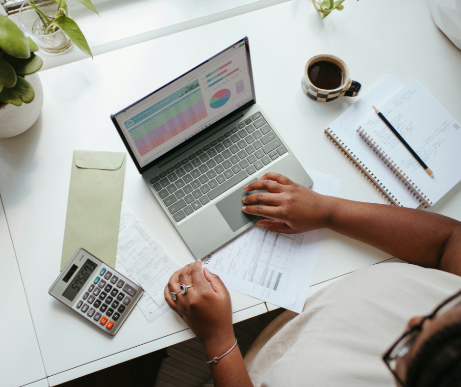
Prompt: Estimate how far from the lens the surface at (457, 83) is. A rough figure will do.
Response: 85 centimeters

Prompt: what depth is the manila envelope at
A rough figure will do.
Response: 74 centimeters

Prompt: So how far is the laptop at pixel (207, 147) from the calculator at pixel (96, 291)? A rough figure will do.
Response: 35 centimeters

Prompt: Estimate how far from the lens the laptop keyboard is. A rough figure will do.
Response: 76 centimeters

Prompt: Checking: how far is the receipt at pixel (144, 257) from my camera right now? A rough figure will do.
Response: 73 centimeters

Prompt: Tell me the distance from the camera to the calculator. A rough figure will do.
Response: 70 centimeters

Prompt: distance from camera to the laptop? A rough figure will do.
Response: 77 centimeters

